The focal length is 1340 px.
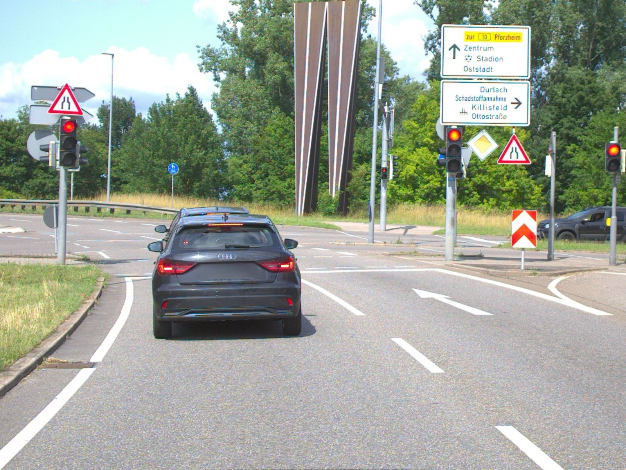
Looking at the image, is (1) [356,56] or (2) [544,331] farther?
(1) [356,56]

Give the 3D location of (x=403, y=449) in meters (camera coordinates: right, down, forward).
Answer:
(0.58, 1.37, 8.64)

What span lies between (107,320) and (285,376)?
21.2ft

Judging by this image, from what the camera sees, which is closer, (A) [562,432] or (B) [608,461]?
(B) [608,461]

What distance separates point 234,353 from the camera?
14.0 meters

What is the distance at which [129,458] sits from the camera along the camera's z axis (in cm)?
823

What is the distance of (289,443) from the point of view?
875 cm

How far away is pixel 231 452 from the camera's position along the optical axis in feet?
27.7

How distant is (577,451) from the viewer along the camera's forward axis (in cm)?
842

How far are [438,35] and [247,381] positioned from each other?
22884 millimetres

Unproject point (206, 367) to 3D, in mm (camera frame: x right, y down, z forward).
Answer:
(-1023, 1261, 12871)

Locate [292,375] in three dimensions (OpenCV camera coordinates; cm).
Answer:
(-19, 126, 1214)

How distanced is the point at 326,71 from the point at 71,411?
64.8 m

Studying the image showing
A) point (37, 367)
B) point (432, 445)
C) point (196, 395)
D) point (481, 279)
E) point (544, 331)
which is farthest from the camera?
point (481, 279)

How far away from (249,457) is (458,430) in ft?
5.44

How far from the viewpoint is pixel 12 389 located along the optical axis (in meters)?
10.7

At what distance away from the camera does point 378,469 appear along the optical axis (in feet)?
25.9

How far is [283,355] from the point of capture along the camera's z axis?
1394 cm

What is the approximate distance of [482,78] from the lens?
33.3m

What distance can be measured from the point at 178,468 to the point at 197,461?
24cm

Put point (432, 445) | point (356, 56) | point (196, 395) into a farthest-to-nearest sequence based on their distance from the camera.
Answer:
point (356, 56) > point (196, 395) > point (432, 445)

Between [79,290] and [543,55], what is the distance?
1614 cm
